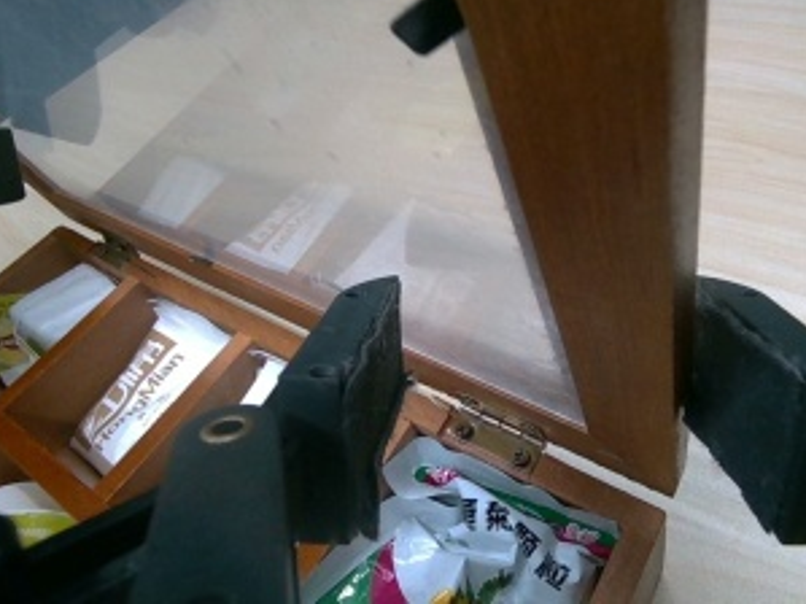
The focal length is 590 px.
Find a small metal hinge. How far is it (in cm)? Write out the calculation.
Location: (486, 432)
Edges: (449, 415), (540, 456)
Apparent span = √((540 − 449)² + (456 − 415)²) = 100 px
Actual span ≈ 2.5 cm
Depth = focal length × actual span ÷ apparent span = 590 × 2.5 ÷ 100 = 14.8 cm
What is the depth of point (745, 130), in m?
0.26
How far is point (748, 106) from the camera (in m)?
0.27
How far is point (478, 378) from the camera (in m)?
0.14
